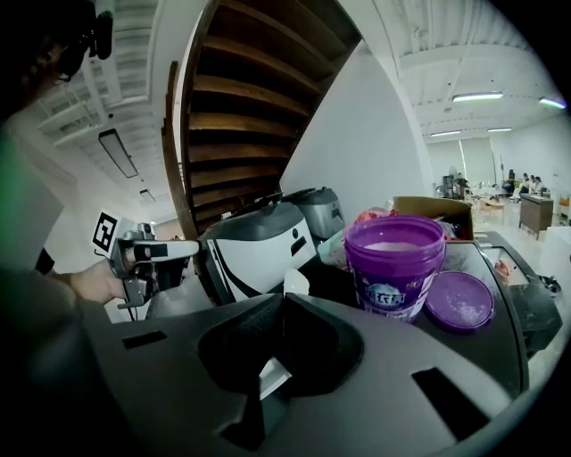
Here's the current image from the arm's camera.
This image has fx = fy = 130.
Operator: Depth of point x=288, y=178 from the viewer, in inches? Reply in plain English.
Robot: From the lens, point x=288, y=178 is about 71.2 in away.
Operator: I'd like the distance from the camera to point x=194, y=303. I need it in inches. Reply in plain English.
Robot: In this image, the depth of point x=194, y=303 is roughly 72.5 in.
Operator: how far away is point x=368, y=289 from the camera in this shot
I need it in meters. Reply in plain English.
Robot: Along the camera's viewing axis, point x=368, y=289 is 0.180 m out.
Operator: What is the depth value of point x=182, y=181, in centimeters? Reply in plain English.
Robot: Point x=182, y=181 is at a depth of 124.1 cm.
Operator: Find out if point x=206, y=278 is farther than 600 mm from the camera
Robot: Yep.
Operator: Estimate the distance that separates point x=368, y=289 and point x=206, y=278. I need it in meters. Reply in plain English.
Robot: The distance separating point x=368, y=289 and point x=206, y=278 is roughly 1.665 m.
